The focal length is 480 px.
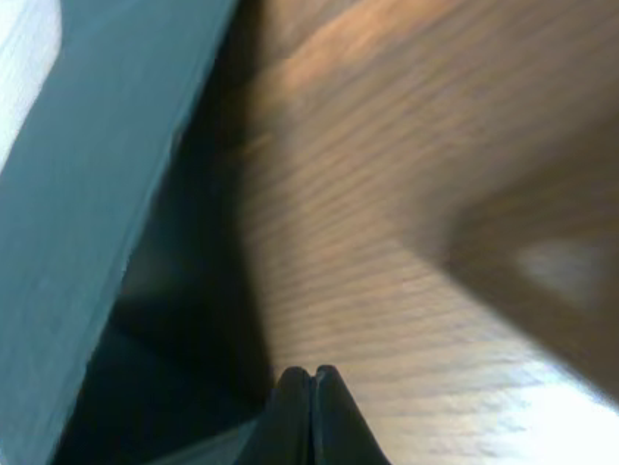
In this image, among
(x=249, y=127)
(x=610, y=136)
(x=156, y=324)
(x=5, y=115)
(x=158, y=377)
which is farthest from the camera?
(x=5, y=115)

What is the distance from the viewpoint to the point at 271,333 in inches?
6.75

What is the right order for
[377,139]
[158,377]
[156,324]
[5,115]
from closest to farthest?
1. [377,139]
2. [158,377]
3. [156,324]
4. [5,115]

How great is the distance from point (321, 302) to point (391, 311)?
27 millimetres

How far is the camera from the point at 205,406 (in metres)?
0.18

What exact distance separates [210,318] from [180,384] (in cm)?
3.3

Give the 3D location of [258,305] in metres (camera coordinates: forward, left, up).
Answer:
(0.176, 0.019, -0.027)

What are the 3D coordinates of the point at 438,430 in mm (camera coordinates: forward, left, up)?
(125, -34, -52)

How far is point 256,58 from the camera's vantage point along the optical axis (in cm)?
16.4

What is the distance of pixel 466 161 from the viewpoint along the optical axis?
11.3 cm

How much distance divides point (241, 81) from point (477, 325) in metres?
0.12

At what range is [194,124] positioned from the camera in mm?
196

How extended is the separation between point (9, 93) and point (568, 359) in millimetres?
445

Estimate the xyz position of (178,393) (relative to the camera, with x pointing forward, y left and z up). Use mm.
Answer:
(196, 54, -66)

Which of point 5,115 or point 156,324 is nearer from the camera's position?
point 156,324

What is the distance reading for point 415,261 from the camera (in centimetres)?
12.6

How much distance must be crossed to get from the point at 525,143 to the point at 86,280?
12.8 cm

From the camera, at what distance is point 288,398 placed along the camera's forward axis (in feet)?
0.26

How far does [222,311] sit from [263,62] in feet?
0.32

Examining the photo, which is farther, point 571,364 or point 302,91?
point 302,91

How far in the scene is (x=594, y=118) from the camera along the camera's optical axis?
0.306 feet

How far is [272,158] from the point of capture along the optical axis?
16.3 cm

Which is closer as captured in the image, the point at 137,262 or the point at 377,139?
the point at 377,139
